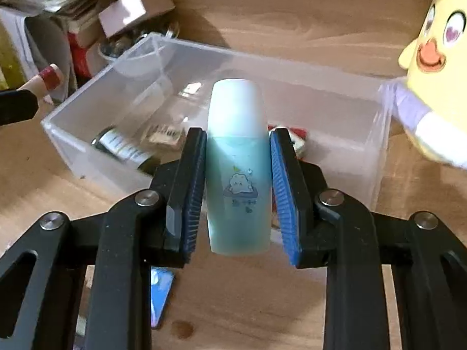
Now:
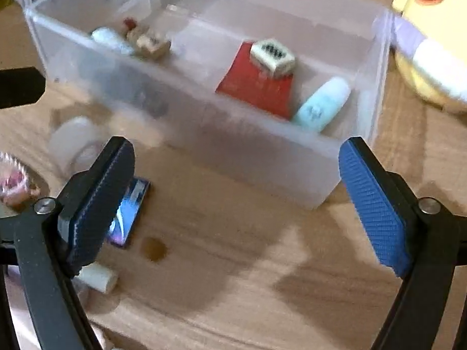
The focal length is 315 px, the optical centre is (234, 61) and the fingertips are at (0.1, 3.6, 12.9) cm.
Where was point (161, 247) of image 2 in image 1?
[188, 327]
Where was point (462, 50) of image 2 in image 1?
[463, 118]
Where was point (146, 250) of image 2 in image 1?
[176, 330]
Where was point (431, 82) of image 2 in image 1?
[435, 153]
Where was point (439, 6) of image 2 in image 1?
[440, 73]
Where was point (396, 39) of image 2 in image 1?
[398, 115]
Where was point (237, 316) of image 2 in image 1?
out of view
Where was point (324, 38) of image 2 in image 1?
[331, 114]
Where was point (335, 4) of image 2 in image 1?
[337, 83]
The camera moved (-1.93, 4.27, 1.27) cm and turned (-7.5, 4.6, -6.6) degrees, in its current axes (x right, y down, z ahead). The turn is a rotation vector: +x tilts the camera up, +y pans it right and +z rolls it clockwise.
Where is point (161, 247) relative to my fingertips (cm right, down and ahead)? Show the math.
Match in image 1: (188, 327)
Lens distortion: too large to triangulate
Depth by eye ≈ 16.1 cm
Right of the camera ≈ -4.4 cm
Down from the camera ≈ 11.1 cm
From the fingertips = (right, down, depth) − fingertips = (-4.4, 11.1, 16.1) − (0.1, 3.6, 12.9) = (-4.5, 7.5, 3.2) cm
Is that point where the fingertips would close? no
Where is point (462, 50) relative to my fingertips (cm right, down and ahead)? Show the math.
Match in image 1: (463, 118)
Lens distortion: too large to triangulate
Depth by eye ≈ 18.8 cm
Right of the camera ≈ 16.8 cm
Down from the camera ≈ -0.9 cm
From the fingertips = (right, down, depth) − fingertips = (16.8, -0.9, 18.8) − (0.1, 3.6, 12.9) = (16.7, -4.5, 5.9) cm
Is that point where the fingertips would close? no
